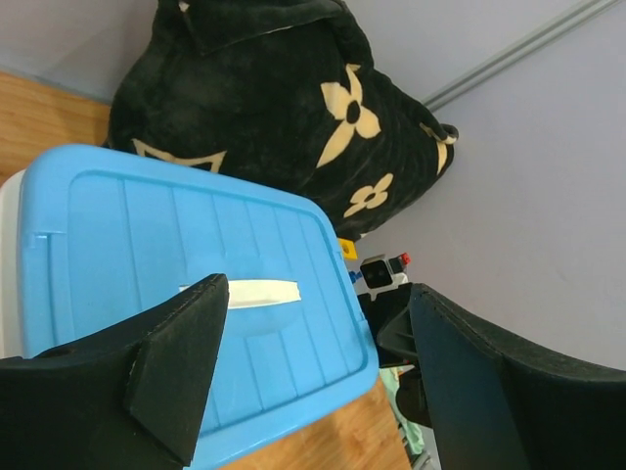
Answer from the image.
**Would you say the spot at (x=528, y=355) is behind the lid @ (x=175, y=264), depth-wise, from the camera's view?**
No

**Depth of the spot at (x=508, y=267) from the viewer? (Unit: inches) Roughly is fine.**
About 31 in

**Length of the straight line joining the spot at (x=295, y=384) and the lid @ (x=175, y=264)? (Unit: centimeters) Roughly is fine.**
About 13 cm

